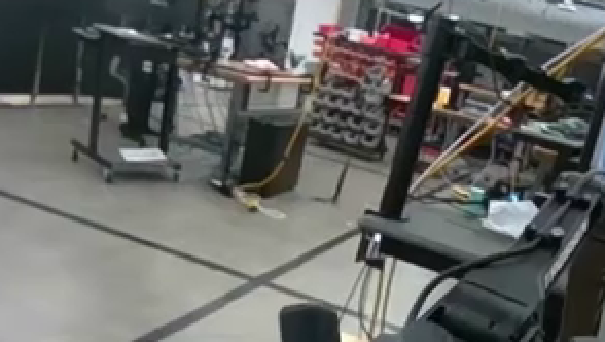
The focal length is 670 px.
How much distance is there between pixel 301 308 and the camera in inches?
19.25

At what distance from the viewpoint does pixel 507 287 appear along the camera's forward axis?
44.8cm

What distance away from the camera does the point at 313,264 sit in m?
3.660

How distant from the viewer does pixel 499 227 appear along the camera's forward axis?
1408 mm
